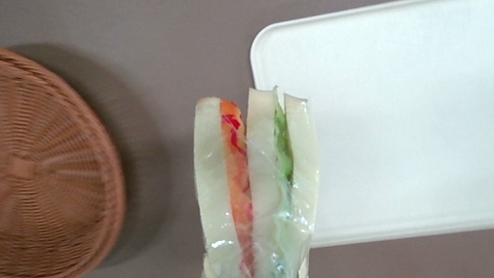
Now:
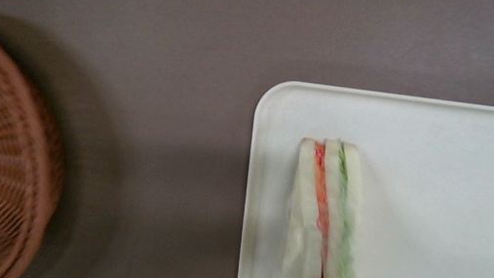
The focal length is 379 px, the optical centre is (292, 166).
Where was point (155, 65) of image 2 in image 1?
[161, 46]
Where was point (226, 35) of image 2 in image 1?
[209, 4]
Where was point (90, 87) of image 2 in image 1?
[115, 80]
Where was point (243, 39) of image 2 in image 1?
[222, 3]
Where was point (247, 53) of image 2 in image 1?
[230, 13]
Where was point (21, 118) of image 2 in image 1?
[80, 116]
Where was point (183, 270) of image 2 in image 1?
hidden
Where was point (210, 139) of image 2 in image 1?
[223, 91]
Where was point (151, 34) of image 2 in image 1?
[150, 22]
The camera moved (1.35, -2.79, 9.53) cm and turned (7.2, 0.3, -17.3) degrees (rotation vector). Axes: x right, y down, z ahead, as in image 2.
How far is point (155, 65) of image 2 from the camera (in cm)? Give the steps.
In image 1: (161, 46)
Lens distortion: small
With the camera's turn undone = (161, 46) rotated by (-7.2, -0.3, 17.3) degrees = (197, 64)
Parallax in x = 197 - 155 = 42 px
Pixels from centre = 197 - 292 = -95 px
Depth = (focal length * move right - pixels from centre * move ahead) / parallax = (379 * 1.35 - (-95) * 9.53) / 42 = (511.65 - (-905.35)) / 42 = 1417 / 42 = 33.7 cm
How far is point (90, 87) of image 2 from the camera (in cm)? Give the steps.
In image 1: (115, 80)
Lens distortion: small
With the camera's turn undone = (115, 80) rotated by (-7.2, -0.3, 17.3) degrees = (143, 81)
Parallax in x = 143 - 90 = 53 px
Pixels from centre = 143 - 292 = -149 px
Depth = (focal length * move right - pixels from centre * move ahead) / parallax = (379 * 1.35 - (-149) * 9.53) / 53 = (511.65 - (-1419.97)) / 53 = 1931.62 / 53 = 36.4 cm
